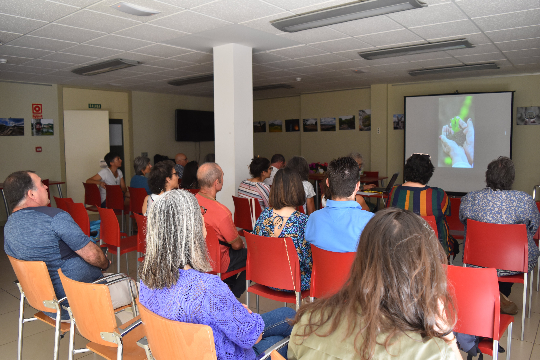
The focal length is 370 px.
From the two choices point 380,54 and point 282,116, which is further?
point 282,116

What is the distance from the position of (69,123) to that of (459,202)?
7601 millimetres

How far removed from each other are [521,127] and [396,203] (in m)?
5.60

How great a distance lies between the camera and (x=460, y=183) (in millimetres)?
7816

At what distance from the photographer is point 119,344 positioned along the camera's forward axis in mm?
1725

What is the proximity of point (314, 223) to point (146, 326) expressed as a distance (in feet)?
3.87

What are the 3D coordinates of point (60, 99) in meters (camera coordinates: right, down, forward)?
(-4.37, -1.68, 7.77)

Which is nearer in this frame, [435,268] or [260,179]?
[435,268]

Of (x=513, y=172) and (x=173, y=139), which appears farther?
(x=173, y=139)

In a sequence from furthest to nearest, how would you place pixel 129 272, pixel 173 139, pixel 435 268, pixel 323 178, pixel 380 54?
pixel 173 139, pixel 323 178, pixel 380 54, pixel 129 272, pixel 435 268

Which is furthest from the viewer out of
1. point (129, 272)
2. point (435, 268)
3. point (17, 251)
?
point (129, 272)

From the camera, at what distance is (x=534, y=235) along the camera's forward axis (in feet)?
11.2

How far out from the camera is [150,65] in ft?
19.3

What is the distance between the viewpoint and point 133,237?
162 inches

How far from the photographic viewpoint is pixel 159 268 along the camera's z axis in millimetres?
1422

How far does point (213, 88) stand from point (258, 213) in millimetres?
4822

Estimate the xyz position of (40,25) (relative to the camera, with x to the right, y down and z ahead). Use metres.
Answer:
(-2.28, -1.53, 3.70)

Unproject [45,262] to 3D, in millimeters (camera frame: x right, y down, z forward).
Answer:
(-1310, 482, 2174)

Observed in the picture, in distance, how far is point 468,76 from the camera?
7273 millimetres

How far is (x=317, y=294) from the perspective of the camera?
2.29 metres

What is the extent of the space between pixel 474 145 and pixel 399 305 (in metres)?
7.63

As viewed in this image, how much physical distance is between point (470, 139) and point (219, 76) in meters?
5.45

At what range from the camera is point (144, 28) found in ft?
12.7
